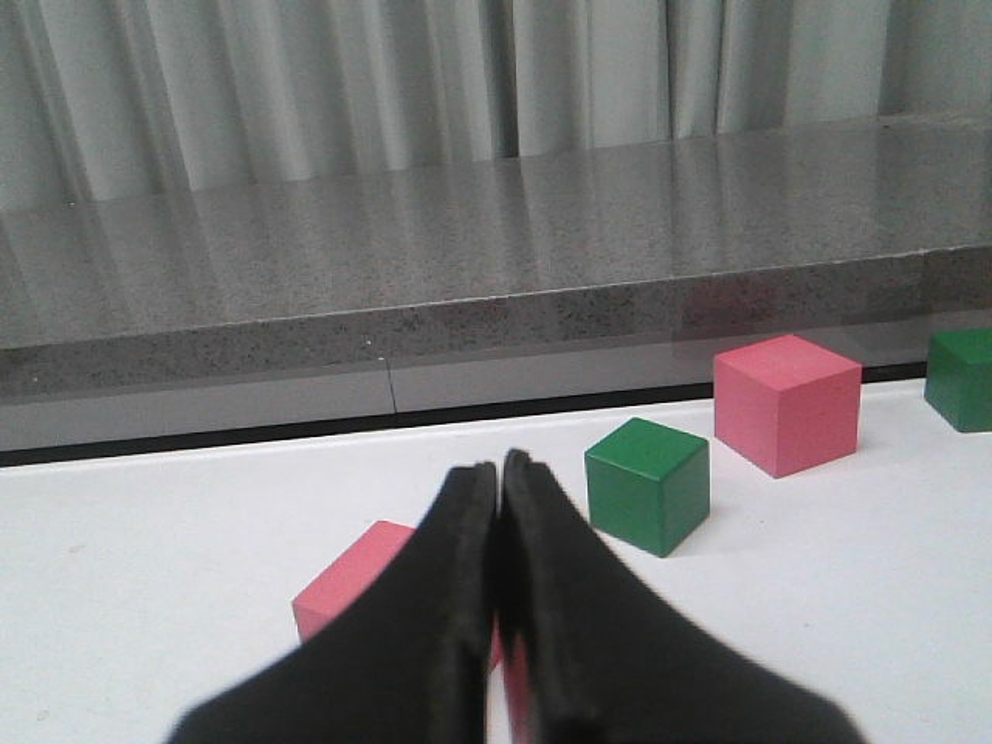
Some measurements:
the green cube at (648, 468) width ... 2.6 inches.
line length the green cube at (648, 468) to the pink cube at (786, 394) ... 4.1 inches.
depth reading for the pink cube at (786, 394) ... 17.2 inches.
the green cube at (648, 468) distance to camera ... 15.5 inches.
